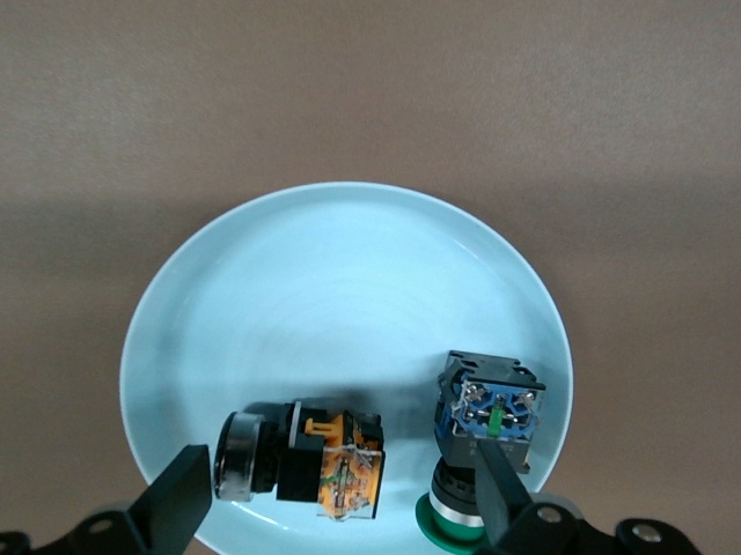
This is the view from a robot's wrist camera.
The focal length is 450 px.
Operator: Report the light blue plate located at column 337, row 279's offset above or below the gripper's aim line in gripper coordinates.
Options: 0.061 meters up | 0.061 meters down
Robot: 0.061 meters up
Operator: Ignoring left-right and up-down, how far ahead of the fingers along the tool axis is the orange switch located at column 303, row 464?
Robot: 0.012 meters
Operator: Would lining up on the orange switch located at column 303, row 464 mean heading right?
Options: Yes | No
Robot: No
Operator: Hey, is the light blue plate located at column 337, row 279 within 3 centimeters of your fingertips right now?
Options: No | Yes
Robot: No
